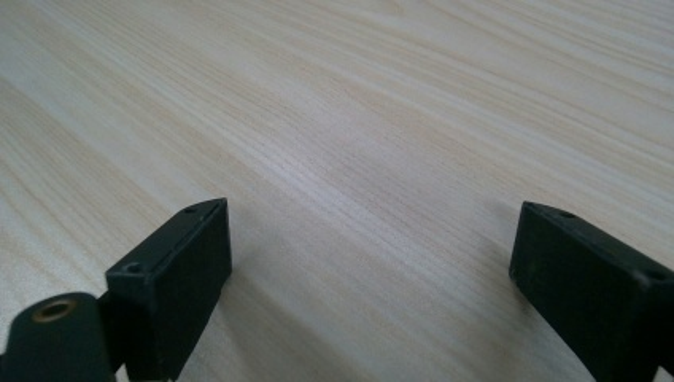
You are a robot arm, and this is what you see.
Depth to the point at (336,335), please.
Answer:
9.3 centimeters
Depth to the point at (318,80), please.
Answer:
13.8 centimeters
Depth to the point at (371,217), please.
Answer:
11.0 centimeters
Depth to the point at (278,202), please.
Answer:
11.2 centimeters
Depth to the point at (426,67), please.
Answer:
14.2 centimeters
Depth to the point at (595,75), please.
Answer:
14.0 centimeters
